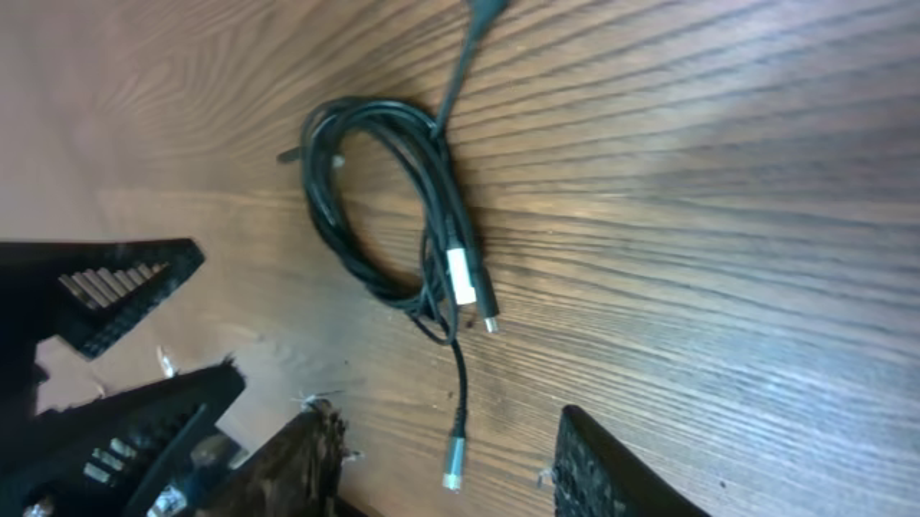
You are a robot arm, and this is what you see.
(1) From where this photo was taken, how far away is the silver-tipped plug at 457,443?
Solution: Around 30.0 cm
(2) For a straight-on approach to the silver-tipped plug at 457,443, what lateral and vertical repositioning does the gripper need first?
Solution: 0.0 cm to the right / 16.3 cm down
